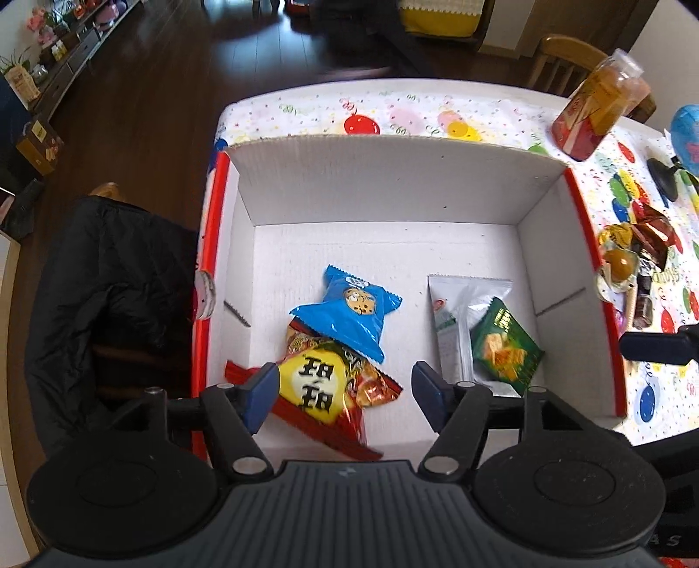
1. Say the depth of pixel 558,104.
~16.1 in
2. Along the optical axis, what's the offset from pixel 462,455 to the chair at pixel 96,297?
~8.7 in
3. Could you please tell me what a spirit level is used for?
A spirit level is used to check whether a surface is perfectly horizontal or vertical.
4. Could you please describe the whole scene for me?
An open white box with red edges sits on a table covered with a colourful dotted cloth, and several snack packets lie inside it. A black gripper reaches in from the bottom of the view. Around the table there are a dark wooden floor, a chair with something black draped over it, and a bottle and other small items beside the box.
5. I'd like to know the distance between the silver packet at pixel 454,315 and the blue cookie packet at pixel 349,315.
~3.4 in
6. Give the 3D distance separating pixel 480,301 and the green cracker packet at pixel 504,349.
~1.7 in
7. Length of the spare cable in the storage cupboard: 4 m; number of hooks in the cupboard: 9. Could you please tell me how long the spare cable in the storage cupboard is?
The spare cable is 4 m long.
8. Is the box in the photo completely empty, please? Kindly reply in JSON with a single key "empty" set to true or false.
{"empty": false}
